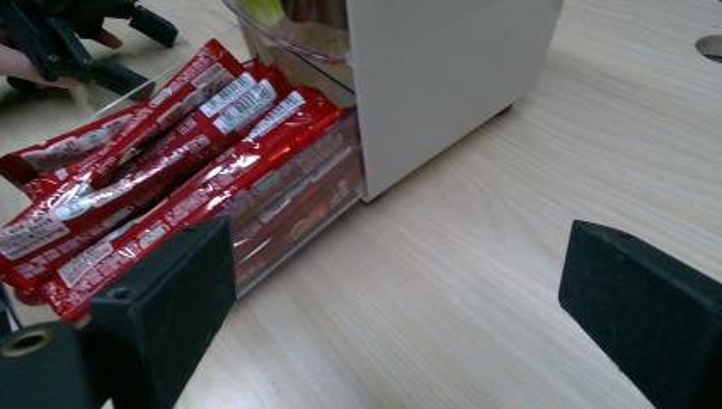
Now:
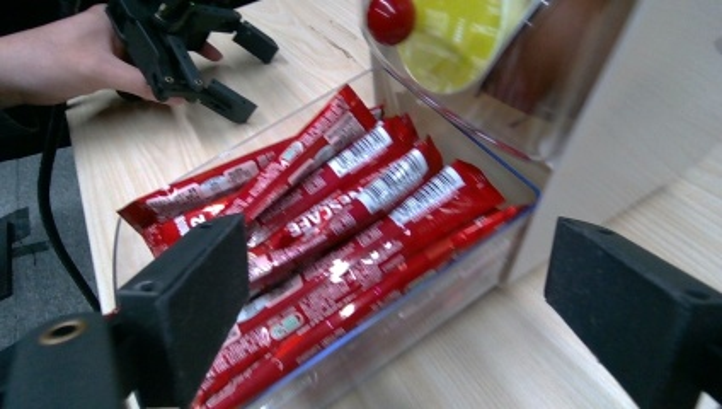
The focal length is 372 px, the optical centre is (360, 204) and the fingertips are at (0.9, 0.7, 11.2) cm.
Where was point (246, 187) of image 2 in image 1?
[118, 131]
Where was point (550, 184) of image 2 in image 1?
[356, 80]
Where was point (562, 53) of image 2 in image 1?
out of view
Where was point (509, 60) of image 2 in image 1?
out of view
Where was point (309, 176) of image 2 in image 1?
[181, 120]
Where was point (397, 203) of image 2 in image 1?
[250, 126]
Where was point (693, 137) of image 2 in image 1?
[510, 56]
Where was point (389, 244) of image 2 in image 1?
[241, 157]
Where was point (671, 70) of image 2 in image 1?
out of view
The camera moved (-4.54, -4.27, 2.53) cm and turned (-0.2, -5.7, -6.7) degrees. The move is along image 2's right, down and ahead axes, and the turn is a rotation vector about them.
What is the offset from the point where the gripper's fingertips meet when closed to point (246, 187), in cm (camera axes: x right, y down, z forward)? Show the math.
Same point in image 1: (118, 131)
Lens distortion: small
Corrected for the turn = (118, 131) rotated by (0.2, 5.7, 6.7) degrees = (177, 110)
Parallax in y = 110 - 187 = -77 px
Pixels from centre = 110 - 204 = -94 px
Depth = (focal length · move down - pixels from centre · move ahead) / parallax = (372 · (-4.27) - (-94) · 2.53) / (-77) = (-1588.44 - (-237.82)) / (-77) = -1350.62 / (-77) = 17.5 cm
Right of the camera = (x - centre x) · depth / focal length = (246 - 360) · 17.5 / 372 = -5.4 cm
Down from the camera = (y - centre y) · depth / focal length = (187 - 204) · 17.5 / 372 = -0.8 cm
From the fingertips = (right, down, depth) - fingertips = (-5.4, -0.8, 17.5) - (0.9, 0.7, 11.2) = (-6.3, -1.5, 6.3) cm
Between the fingers? no
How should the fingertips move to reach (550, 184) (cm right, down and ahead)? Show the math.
Same point in image 1: (356, 80)
Lens distortion: small
Corrected for the turn = (356, 80) rotated by (0.2, 5.7, 6.7) degrees = (408, 80)
Parallax in x = 408 - 550 = -142 px
Pixels from centre = 408 - 360 = 48 px
Depth = (focal length · move right - pixels from centre · move ahead) / parallax = (372 · (-4.54) - 48 · 2.53) / (-142) = (-1688.88 - 121.44) / (-142) = -1810.32 / (-142) = 12.7 cm
Right of the camera = (x - centre x) · depth / focal length = (550 - 360) · 12.7 / 372 = 6.5 cm
Down from the camera = (y - centre y) · depth / focal length = (184 - 204) · 12.7 / 372 = -0.7 cm
From the fingertips = (right, down, depth) - fingertips = (6.5, -0.7, 12.7) - (0.9, 0.7, 11.2) = (5.6, -1.4, 1.5) cm
Between the fingers? no
